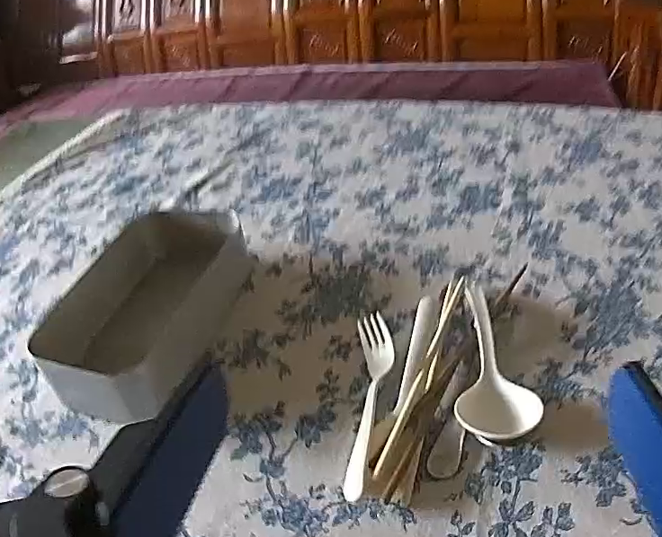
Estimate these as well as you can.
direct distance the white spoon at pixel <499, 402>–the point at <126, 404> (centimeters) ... 25.4
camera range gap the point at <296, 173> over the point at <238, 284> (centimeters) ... 18.0
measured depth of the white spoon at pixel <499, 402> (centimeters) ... 34.5
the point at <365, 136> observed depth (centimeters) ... 73.4
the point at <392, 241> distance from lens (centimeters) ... 52.5
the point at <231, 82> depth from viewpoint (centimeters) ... 141.8
